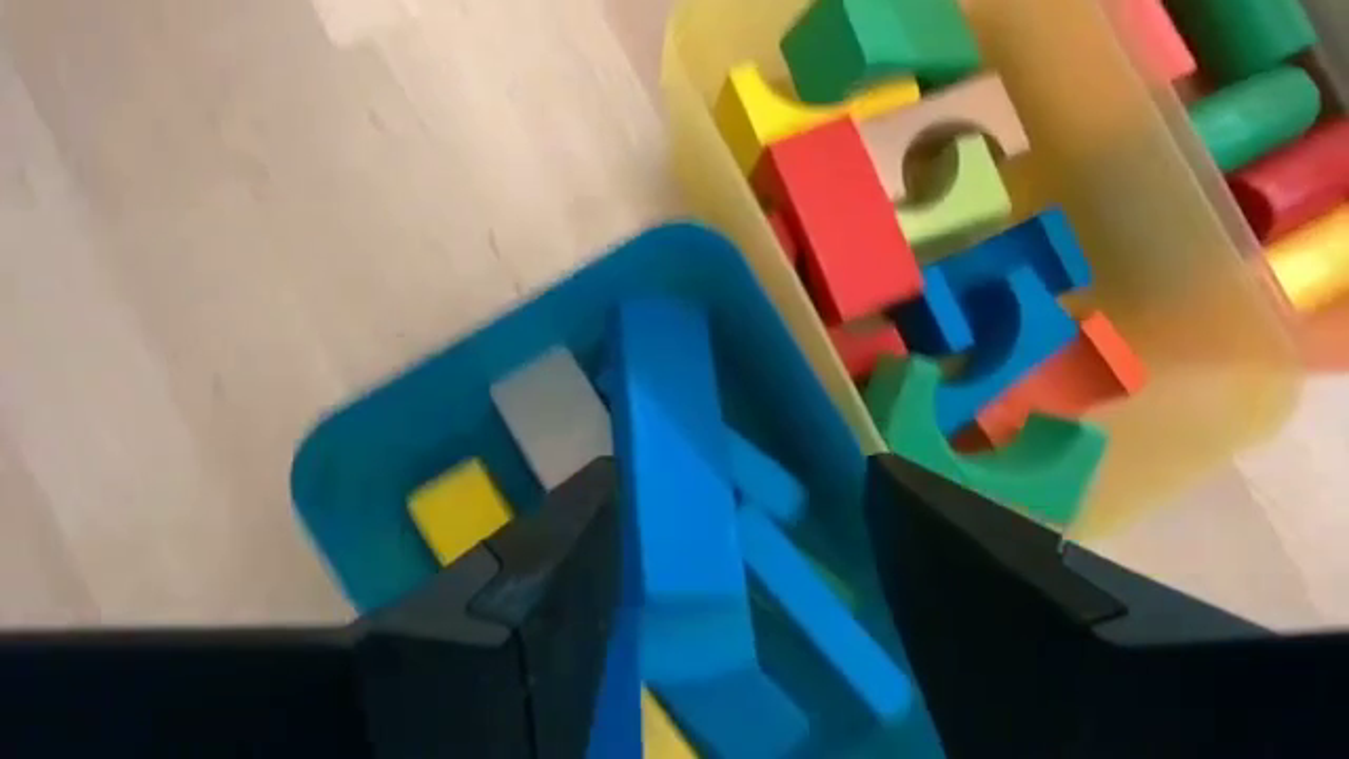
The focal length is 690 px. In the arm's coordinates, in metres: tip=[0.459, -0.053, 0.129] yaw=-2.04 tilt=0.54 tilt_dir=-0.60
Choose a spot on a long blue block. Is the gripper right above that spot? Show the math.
Long blue block: pixel (673, 526)
Going straight down, the gripper lands at: (691, 498)
Offset right in the picture: about -0.005 m
Offset up in the picture: about -0.007 m
Picture right, in the arm's axes = (cos(yaw), sin(yaw)) = (cos(-2.04), sin(-2.04)) = (-0.452, -0.892)
Picture up, in the arm's axes = (-sin(yaw), cos(yaw)) = (0.892, -0.452)
Move = offset right * picture right + offset up * picture up = -0.005 * (-0.452, -0.892) + (-0.007) * (0.892, -0.452) = (-0.004, 0.008) m
Goal = tip + move = (0.459, -0.053) + (-0.004, 0.008) = (0.455, -0.045) m
Length of the move = sqrt((-0.004)^2 + 0.008^2) = 0.009 m
Lined up (within 0.02 m)? 0.009 < 0.02, so yes
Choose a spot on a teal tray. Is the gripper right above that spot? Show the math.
Teal tray: pixel (372, 475)
Going straight down, the gripper lands at: (691, 498)
Offset right in the picture: about -0.089 m
Offset up in the picture: about 0.006 m
Picture right, in the arm's axes = (cos(yaw), sin(yaw)) = (cos(-2.04), sin(-2.04)) = (-0.452, -0.892)
Picture up, in the arm's axes = (-sin(yaw), cos(yaw)) = (0.892, -0.452)
Move = offset right * picture right + offset up * picture up = -0.089 * (-0.452, -0.892) + 0.006 * (0.892, -0.452) = (0.046, 0.077) m
Goal = tip + move = (0.459, -0.053) + (0.046, 0.077) = (0.505, 0.024) m
Length of the move = sqrt(0.046^2 + 0.077^2) = 0.090 m
Lined up (within 0.02 m)? 0.090 >= 0.02, so no
